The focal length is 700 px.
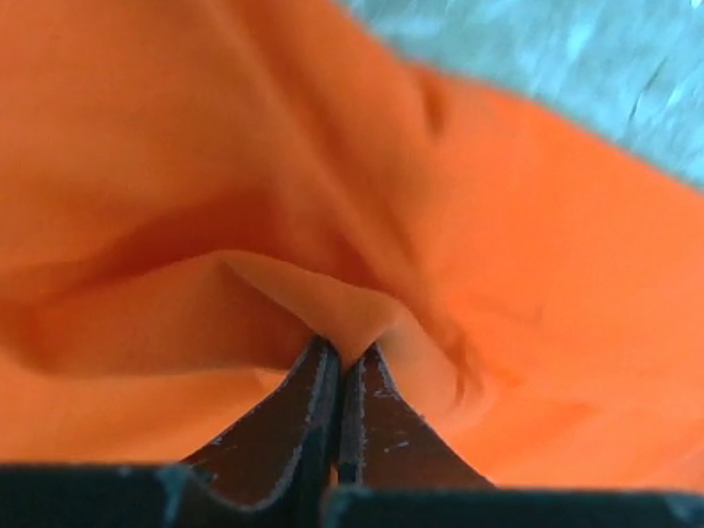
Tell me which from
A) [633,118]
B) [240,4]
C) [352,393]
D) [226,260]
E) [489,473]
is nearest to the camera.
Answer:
[352,393]

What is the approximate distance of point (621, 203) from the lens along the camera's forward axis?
0.25m

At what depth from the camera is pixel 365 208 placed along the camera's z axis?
195mm

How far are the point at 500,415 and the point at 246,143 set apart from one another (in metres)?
0.17

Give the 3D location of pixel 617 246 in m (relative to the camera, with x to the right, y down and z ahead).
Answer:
(0.101, -0.007, 0.259)

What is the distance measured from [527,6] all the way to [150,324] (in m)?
0.13

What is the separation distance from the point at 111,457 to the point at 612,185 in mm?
188

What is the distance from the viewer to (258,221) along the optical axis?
0.611 ft

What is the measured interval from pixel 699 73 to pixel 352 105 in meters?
0.13

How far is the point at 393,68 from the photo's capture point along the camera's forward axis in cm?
17.6

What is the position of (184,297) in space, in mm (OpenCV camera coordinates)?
(-44, 9, 185)

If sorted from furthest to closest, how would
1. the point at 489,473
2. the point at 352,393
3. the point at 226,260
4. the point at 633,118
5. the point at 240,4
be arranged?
the point at 489,473, the point at 633,118, the point at 226,260, the point at 240,4, the point at 352,393

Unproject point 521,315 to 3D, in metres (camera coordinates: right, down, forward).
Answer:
(0.062, 0.019, 0.254)

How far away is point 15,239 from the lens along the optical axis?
162 millimetres

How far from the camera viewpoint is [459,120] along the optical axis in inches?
7.61

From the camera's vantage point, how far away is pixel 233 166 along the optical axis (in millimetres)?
174

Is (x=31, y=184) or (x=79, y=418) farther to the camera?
(x=79, y=418)

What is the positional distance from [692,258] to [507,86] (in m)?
0.14

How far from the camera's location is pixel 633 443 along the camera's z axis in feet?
1.15

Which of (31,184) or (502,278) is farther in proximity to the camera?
(502,278)

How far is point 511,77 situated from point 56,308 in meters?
0.14

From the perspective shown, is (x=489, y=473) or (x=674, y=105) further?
(x=489, y=473)

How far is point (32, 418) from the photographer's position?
19.1 cm
